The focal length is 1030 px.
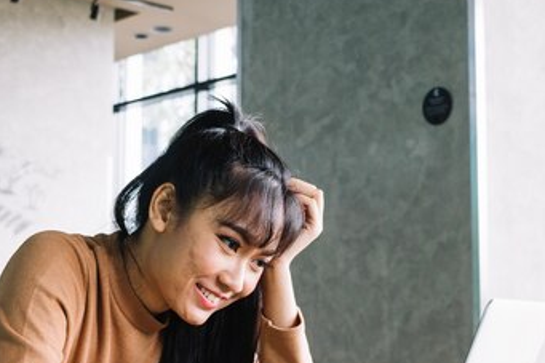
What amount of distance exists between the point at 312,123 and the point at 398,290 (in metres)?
0.54

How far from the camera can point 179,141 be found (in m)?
1.55

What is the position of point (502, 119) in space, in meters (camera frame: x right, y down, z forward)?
(0.55, -0.15, 2.47)

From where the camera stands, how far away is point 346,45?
2736 millimetres

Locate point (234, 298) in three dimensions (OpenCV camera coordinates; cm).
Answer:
(-6, 17, 152)

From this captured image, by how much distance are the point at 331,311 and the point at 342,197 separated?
0.97 feet

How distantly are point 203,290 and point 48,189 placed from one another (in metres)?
6.39

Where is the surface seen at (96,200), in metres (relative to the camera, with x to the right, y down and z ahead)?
(-1.35, 0.15, 7.97)

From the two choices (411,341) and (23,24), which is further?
(23,24)

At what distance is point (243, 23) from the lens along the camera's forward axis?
3.06 meters

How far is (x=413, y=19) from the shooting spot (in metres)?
2.57

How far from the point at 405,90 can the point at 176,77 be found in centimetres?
707

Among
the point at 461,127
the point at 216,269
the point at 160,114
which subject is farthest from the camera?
the point at 160,114

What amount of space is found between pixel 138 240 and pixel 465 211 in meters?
1.05

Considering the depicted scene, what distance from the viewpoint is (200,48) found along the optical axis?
925cm

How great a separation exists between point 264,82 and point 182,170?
1491 mm

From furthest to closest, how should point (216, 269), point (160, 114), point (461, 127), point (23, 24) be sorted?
point (160, 114) > point (23, 24) > point (461, 127) > point (216, 269)

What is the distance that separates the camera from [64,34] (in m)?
7.85

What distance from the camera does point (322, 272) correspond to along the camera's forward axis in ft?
8.92

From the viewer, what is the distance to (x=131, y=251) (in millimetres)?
1567

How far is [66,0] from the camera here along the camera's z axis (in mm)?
7885

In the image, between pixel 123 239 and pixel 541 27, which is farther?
pixel 541 27

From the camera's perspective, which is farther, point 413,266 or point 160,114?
point 160,114
